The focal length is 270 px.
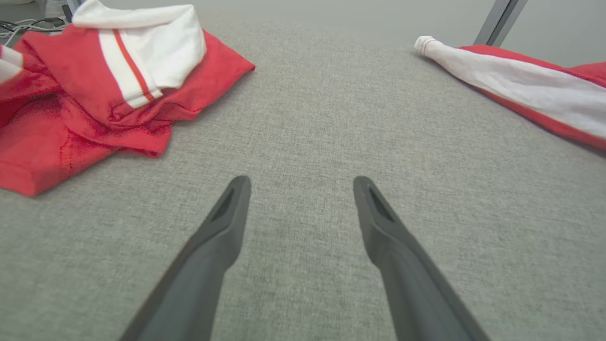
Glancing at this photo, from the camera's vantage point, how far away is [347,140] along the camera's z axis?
0.182m

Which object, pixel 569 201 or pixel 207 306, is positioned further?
pixel 569 201

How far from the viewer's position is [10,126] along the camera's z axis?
163 millimetres

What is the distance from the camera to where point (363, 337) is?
111 millimetres

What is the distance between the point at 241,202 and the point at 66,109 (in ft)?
0.480

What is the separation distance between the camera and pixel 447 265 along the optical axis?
13.1 centimetres

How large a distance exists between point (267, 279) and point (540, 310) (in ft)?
0.420

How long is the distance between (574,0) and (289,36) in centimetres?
64.4

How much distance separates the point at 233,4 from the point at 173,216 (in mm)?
650

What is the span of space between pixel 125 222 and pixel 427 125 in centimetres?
19.9

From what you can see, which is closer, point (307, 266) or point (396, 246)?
point (396, 246)

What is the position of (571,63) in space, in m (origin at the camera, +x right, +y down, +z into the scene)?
(0.626, -0.249, 0.581)

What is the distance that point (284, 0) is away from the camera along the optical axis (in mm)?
605

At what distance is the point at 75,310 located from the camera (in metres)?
0.112

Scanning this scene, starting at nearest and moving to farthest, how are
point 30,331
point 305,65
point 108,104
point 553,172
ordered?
point 30,331, point 108,104, point 553,172, point 305,65

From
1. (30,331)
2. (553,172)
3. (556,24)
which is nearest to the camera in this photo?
(30,331)

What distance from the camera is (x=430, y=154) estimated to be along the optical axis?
0.584 feet

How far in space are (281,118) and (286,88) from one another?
0.128 ft

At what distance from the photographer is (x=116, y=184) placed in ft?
0.490

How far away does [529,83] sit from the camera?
0.692ft

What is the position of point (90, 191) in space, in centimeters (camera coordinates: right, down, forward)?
(-11.3, 1.1, 14.6)

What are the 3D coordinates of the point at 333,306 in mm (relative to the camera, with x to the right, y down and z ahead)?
(13, 59, 117)

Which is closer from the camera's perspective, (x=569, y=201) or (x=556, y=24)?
(x=569, y=201)
